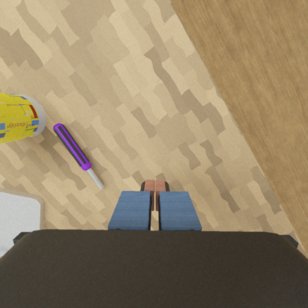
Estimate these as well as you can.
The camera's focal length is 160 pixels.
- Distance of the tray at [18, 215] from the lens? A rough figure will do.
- Approx. 28 centimeters.
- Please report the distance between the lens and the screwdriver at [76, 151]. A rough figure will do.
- Approx. 24 centimeters.
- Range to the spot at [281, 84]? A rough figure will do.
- Approx. 91 centimeters.
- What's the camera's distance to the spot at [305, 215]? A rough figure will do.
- Approx. 115 centimeters.
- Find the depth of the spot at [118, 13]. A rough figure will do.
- Approx. 20 centimeters.
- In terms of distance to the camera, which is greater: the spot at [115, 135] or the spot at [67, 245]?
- The spot at [115, 135].
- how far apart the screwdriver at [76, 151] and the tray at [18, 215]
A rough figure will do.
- Approx. 17 centimeters.
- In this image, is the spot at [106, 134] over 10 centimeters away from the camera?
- Yes.
